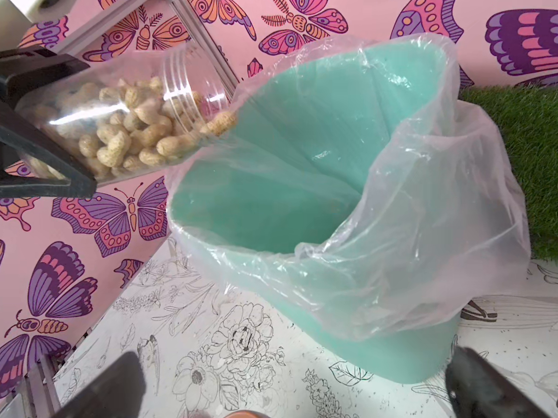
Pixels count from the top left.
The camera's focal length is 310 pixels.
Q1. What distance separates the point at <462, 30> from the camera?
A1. 0.436 metres.

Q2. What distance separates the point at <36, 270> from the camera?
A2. 0.681 metres.

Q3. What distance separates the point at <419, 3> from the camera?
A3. 0.445 metres.

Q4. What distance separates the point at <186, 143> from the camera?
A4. 0.211 metres.

